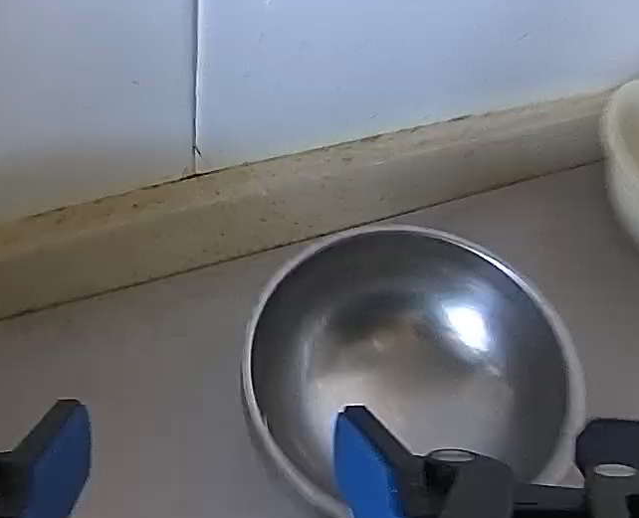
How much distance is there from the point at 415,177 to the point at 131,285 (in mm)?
133

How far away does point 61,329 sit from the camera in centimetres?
28.8

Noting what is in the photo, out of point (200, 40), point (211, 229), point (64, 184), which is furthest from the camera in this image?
point (211, 229)

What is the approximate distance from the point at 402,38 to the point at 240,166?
82mm

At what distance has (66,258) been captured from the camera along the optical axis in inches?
10.70

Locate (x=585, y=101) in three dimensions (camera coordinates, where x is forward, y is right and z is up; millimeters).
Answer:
(359, 138, 79)

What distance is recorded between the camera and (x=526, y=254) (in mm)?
350

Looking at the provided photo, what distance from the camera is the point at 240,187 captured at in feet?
0.963

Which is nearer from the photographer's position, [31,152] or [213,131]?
[31,152]

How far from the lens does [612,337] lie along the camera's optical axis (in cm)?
33.1

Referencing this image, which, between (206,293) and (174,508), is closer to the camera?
(174,508)

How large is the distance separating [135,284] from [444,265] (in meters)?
0.121

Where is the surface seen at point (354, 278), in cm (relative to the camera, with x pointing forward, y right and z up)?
(26.9, 1.3, -0.7)

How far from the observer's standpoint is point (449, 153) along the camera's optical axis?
0.332m

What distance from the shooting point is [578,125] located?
1.183ft

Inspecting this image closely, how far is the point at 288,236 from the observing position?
313 millimetres

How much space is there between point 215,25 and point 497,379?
0.160 m

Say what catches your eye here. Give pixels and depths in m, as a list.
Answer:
- steel bowl (414, 364): 0.274 m
